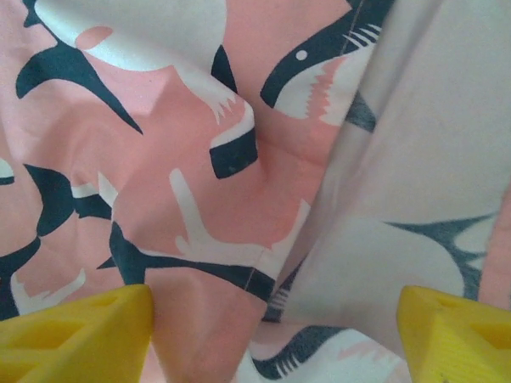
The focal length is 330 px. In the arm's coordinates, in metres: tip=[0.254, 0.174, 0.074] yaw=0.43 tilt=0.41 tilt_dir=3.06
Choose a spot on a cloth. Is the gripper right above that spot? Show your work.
Cloth: at (216, 55)
Spot straight below the gripper: (324, 223)
Gap right in the picture: about -0.050 m
Gap up in the picture: about 0.073 m
Picture right, in the arm's axes = (cos(yaw), sin(yaw)) = (cos(0.43), sin(0.43)) = (0.909, 0.417)
Picture up, in the arm's axes = (-sin(yaw), cos(yaw)) = (-0.417, 0.909)
Move = gap right * picture right + gap up * picture up = -0.050 * (0.909, 0.417) + 0.073 * (-0.417, 0.909) = (-0.076, 0.046) m
New position = tip + move = (0.254, 0.174) + (-0.076, 0.046) = (0.178, 0.220) m
Distance to move = sqrt((-0.076)^2 + 0.046^2) = 0.089 m
Lined up (within 0.02 m)? 0.089 >= 0.02, so no
